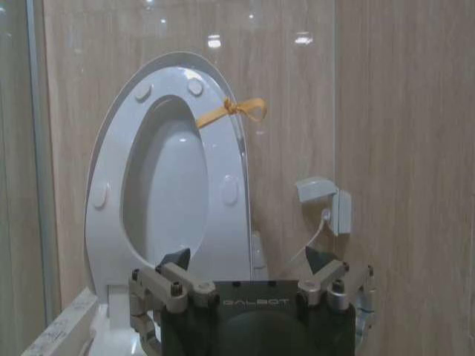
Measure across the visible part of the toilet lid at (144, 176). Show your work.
Actual span: about 37.3 cm
Edge pixels: (87, 180), (246, 169)
Span in pixels = sqrt((246 - 87)^2 + (180 - 169)^2) = 159 px
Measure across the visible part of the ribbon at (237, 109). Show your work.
Actual span: about 14.4 cm
Edge pixels: (204, 113), (266, 107)
Span in pixels = sqrt((266 - 204)^2 + (113 - 107)^2) = 62 px
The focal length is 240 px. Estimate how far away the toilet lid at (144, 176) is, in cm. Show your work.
Depth = focal length * actual span / span in pixels = 240 * 37.3 / 159 = 56.3 cm
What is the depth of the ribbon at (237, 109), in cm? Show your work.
Depth = focal length * actual span / span in pixels = 240 * 14.4 / 62 = 55.7 cm
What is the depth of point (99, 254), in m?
0.532
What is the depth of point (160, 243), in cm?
59.0
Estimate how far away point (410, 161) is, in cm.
41.4
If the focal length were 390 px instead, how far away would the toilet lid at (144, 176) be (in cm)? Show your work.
Depth = focal length * actual span / span in pixels = 390 * 37.3 / 159 = 91.5 cm
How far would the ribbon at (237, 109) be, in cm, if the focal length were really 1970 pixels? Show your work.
Depth = focal length * actual span / span in pixels = 1970 * 14.4 / 62 = 457.5 cm
